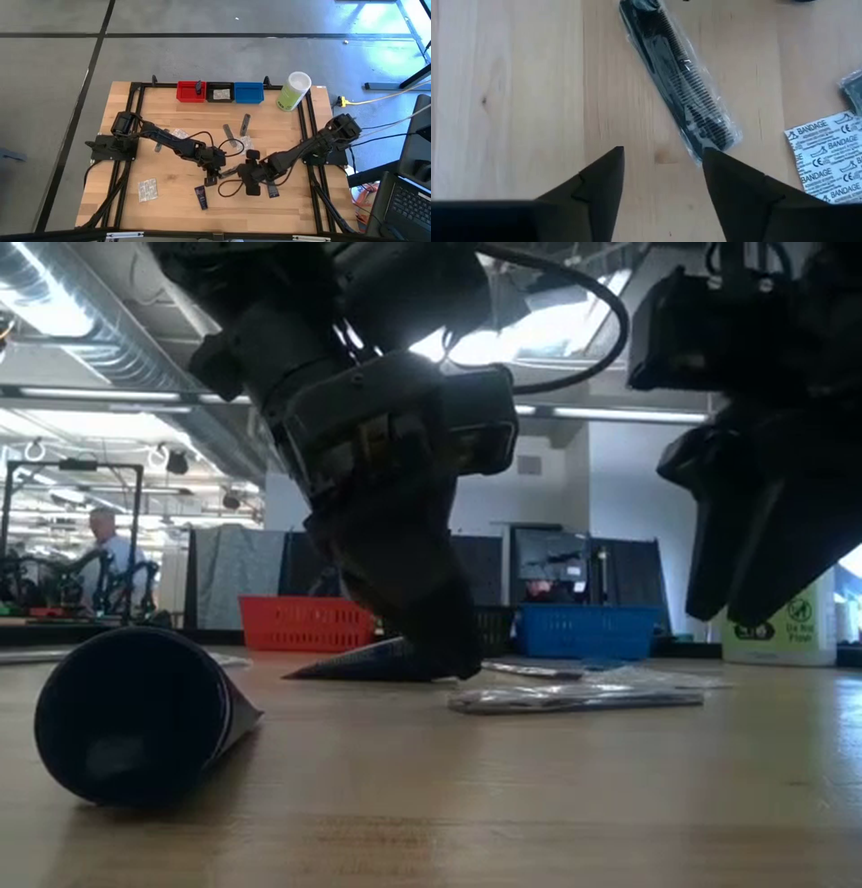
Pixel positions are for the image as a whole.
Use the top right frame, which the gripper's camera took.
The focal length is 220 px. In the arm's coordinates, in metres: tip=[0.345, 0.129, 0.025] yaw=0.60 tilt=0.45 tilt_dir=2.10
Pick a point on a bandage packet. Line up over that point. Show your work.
Bandage packet: at (829, 158)
Spot straight below the gripper: (658, 152)
Error right in the picture ≈ 0.121 m
Error up in the picture ≈ -0.004 m
Picture right, in the arm's axes = (cos(yaw), sin(yaw)) = (cos(0.60), sin(0.60)) = (0.825, 0.565)
Picture up, in the arm's axes = (-sin(yaw), cos(yaw)) = (-0.565, 0.825)
Move = error right * picture right + error up * picture up = 0.121 * (0.825, 0.565) + (-0.004) * (-0.565, 0.825) = (0.102, 0.065) m
Target = tip + move = (0.345, 0.129) + (0.102, 0.065) = (0.447, 0.194) m
Distance to move = sqrt(0.102^2 + 0.065^2) = 0.121 m
Lined up before the move (within 0.02 m)? 0.121 >= 0.02, so no
